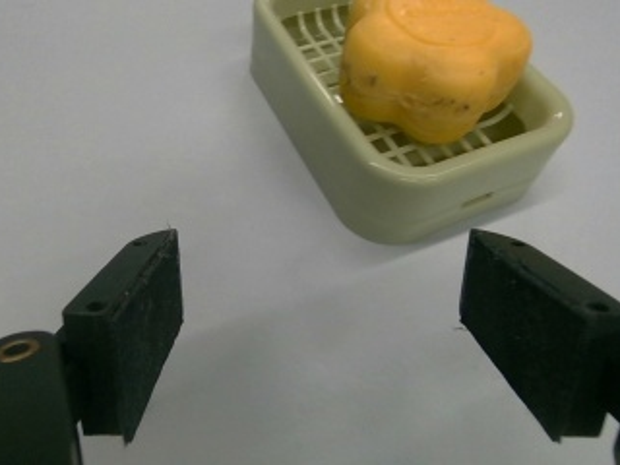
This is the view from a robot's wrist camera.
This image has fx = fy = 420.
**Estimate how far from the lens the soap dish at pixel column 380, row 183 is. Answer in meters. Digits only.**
0.132

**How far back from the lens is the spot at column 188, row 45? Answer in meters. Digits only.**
0.204

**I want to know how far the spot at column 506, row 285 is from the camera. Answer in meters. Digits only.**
0.084

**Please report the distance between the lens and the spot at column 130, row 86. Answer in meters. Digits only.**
0.185

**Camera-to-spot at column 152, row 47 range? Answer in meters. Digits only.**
0.201

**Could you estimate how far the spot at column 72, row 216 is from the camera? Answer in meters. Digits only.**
0.146

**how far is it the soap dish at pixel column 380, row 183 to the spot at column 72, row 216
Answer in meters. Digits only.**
0.109

